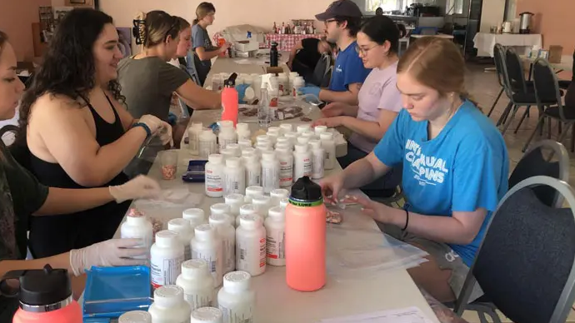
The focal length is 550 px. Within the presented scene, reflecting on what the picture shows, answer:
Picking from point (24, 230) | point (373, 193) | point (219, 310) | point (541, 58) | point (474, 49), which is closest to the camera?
point (219, 310)

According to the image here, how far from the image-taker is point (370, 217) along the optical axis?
1626 millimetres

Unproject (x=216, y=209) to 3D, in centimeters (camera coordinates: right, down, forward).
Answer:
(-17, 11, 128)

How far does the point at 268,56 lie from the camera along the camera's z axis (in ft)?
20.9

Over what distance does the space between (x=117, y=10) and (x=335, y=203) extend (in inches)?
296

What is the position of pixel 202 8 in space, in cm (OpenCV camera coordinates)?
(-102, -182, 655)

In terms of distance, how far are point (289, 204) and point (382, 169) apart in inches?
41.2

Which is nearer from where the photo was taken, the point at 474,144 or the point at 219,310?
the point at 219,310

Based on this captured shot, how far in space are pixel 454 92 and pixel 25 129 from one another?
150cm

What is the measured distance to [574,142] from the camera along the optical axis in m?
5.47

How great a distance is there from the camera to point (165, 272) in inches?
42.5

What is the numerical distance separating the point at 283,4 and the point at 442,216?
23.8 ft

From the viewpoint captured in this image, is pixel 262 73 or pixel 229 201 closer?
pixel 229 201

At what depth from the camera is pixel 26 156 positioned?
198cm

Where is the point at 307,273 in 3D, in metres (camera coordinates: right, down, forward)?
(0.04, 0.24, 1.19)

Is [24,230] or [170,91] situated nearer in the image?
[24,230]

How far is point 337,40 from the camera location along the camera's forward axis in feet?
13.4

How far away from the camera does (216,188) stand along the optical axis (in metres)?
1.72

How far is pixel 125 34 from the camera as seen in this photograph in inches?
324

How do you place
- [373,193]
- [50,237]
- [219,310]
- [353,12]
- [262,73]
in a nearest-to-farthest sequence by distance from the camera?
1. [219,310]
2. [50,237]
3. [373,193]
4. [353,12]
5. [262,73]

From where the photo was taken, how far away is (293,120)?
10.1 ft

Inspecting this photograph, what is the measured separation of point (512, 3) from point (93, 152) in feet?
34.3

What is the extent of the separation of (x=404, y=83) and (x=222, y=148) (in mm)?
712
